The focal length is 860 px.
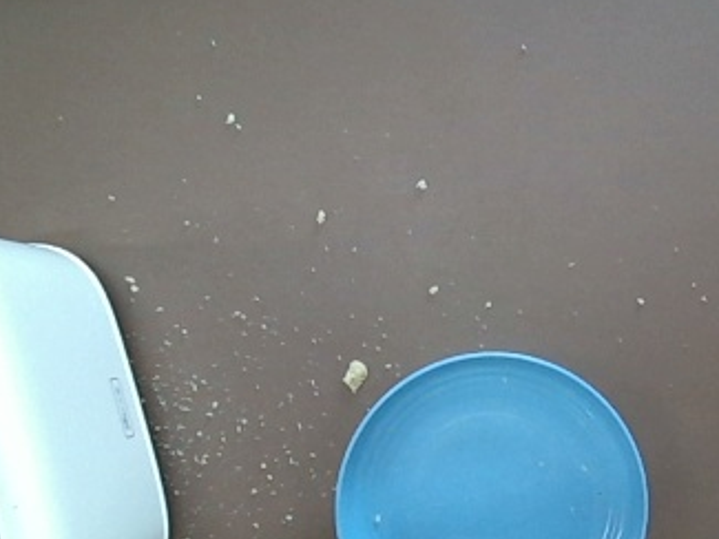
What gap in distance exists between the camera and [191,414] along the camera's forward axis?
572 mm

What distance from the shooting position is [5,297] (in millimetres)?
446

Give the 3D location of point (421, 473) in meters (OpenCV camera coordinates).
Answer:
(0.041, 0.133, 0.548)

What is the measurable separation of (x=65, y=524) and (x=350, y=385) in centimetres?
19.7

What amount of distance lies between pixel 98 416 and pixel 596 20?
395mm

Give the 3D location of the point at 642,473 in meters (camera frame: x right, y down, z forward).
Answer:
(0.179, 0.129, 0.516)

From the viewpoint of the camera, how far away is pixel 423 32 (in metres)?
0.575

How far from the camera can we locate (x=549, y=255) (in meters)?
0.556

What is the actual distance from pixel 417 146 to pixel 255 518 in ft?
0.868

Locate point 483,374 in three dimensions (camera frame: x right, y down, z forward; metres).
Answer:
(0.080, 0.067, 0.540)

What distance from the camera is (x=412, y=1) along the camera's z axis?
57.7 cm

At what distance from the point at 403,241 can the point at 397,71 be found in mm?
112

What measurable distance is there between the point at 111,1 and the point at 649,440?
0.453 meters

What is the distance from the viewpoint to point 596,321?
550 mm

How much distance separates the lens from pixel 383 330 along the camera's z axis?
56.4 centimetres

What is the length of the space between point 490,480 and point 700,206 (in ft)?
0.750

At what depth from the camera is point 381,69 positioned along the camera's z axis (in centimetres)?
57.6

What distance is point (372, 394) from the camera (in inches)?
22.10
